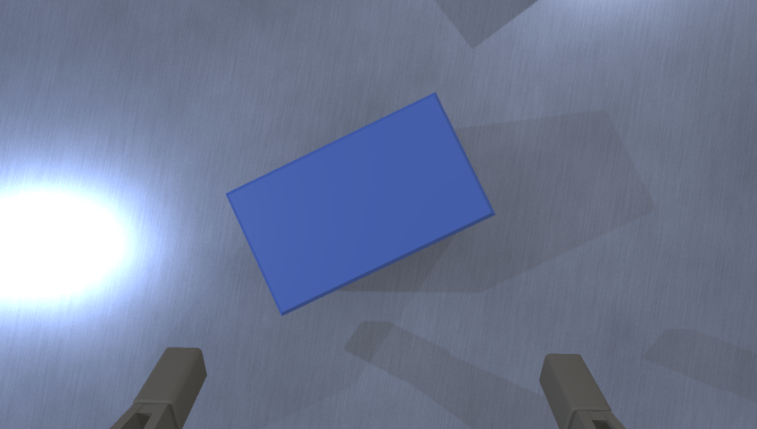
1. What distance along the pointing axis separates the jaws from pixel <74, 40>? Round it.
About 9cm along the axis.
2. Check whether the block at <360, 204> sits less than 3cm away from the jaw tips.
no
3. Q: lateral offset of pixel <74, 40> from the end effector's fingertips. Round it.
Roughly 12cm left for pixel <74, 40>.
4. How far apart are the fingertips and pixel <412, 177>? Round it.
6cm away.
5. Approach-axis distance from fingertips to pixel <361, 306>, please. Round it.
About 4cm.
